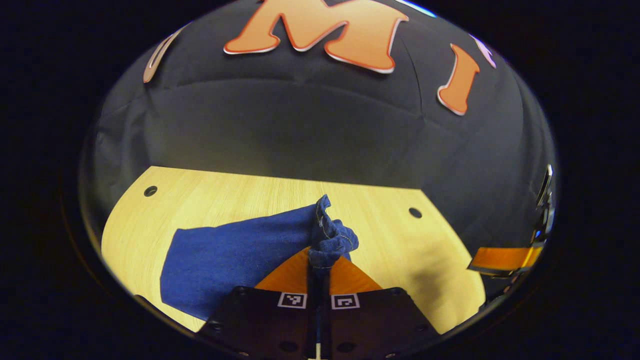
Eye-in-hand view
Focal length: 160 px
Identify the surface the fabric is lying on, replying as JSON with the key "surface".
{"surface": "light wood-look tabletop"}
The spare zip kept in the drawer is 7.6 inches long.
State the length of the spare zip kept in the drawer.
The spare zip is 7.6 inches long.
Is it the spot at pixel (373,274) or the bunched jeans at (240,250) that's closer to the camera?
the bunched jeans at (240,250)
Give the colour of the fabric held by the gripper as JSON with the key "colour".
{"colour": "blue"}
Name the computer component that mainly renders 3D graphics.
The graphics processing unit (GPU)
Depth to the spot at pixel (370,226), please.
about 36.1 centimetres
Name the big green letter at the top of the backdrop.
The big letter at the top is an M, but it is orange rather than green.
